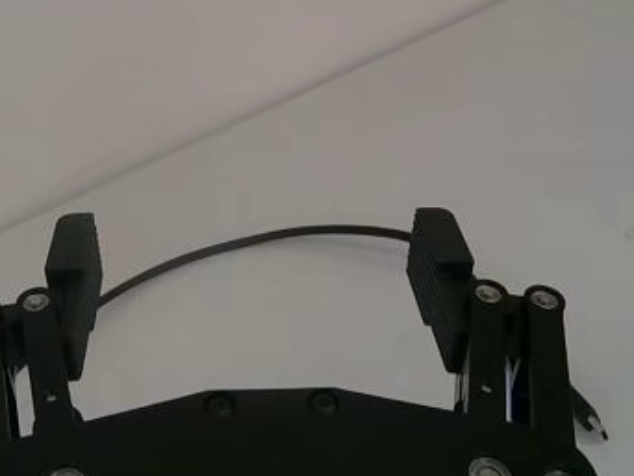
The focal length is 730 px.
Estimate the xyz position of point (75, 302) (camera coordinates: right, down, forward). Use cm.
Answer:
(-4.9, 1.3, 14.7)

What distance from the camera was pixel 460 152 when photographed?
42.0 centimetres

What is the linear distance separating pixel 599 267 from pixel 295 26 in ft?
0.843

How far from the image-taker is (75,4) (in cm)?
38.9

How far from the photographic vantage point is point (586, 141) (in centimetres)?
42.3

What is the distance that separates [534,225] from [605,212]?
3.7 centimetres

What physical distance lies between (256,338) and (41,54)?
208 mm

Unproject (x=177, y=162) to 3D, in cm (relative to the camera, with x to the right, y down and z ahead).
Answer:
(-8.6, -4.7, 44.3)

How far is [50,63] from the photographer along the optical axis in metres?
0.395

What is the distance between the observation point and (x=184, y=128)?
1.532 feet

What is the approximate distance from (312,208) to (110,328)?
12.2 centimetres

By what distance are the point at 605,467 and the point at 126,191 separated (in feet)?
0.917

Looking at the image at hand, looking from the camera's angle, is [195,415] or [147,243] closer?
[195,415]

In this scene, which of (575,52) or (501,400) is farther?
(575,52)

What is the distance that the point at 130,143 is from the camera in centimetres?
44.7

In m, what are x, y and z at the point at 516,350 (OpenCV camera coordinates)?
(0.038, 0.021, 0.149)

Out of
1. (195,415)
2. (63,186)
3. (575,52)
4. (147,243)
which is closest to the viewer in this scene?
(195,415)

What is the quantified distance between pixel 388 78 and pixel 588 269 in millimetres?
218

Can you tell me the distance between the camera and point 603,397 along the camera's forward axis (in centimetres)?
28.4

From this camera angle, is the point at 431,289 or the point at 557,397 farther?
the point at 431,289

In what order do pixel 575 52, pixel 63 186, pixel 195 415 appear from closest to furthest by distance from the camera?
pixel 195 415 < pixel 63 186 < pixel 575 52

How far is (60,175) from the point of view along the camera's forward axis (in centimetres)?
42.6

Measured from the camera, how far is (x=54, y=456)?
0.105 meters
